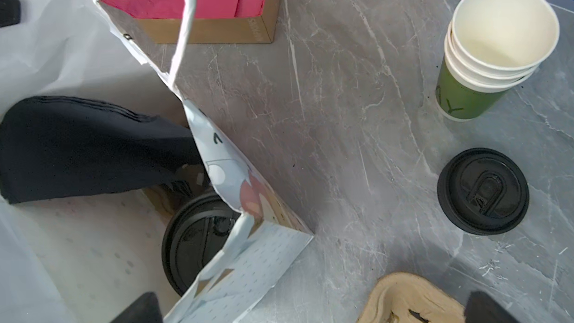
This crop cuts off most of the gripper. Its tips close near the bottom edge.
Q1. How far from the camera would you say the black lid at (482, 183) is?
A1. I'd estimate 339 mm.

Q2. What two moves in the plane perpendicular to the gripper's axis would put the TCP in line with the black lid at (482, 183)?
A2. Move the gripper 181 mm right and 110 mm down.

